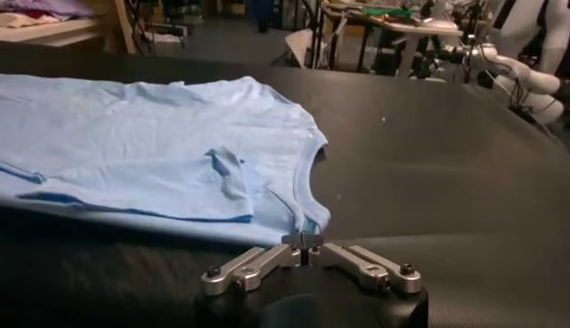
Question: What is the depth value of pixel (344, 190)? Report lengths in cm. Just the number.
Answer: 30.5

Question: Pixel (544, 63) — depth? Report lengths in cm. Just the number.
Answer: 136.2

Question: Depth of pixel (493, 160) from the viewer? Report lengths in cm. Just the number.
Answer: 37.5

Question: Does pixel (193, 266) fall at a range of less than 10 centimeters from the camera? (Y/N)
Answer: N

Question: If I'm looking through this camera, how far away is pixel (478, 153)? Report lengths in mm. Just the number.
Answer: 388

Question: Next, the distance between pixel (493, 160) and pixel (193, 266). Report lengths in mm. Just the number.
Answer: 381

